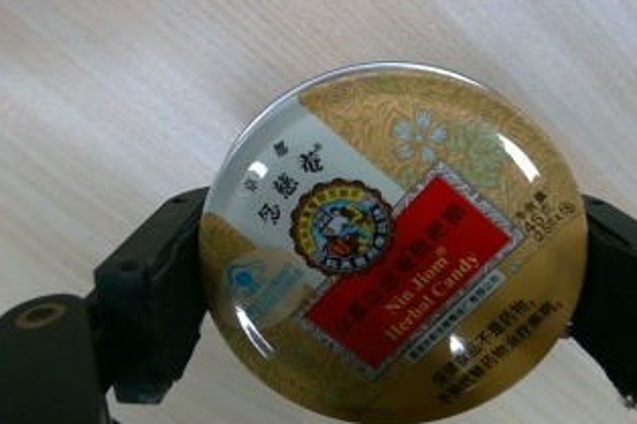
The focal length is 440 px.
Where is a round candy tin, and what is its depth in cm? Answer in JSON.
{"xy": [392, 222], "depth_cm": 6.7}
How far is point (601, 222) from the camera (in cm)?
7.5
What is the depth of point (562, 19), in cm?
12.6
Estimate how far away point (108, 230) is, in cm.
14.6
